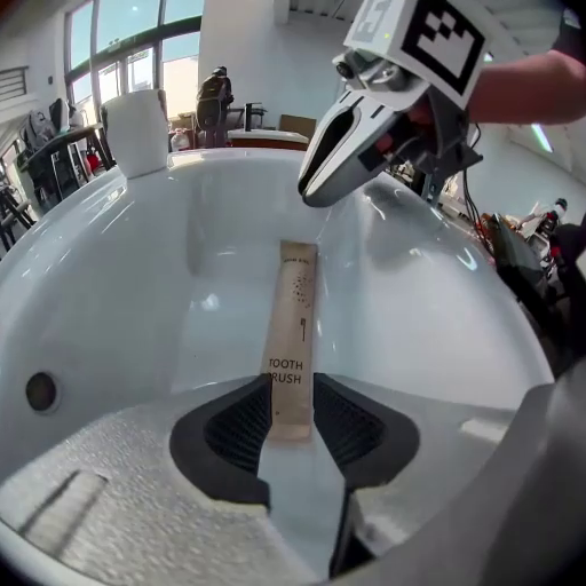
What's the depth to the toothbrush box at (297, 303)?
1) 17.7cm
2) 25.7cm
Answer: 1
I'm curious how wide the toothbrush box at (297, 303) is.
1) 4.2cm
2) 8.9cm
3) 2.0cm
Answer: 1
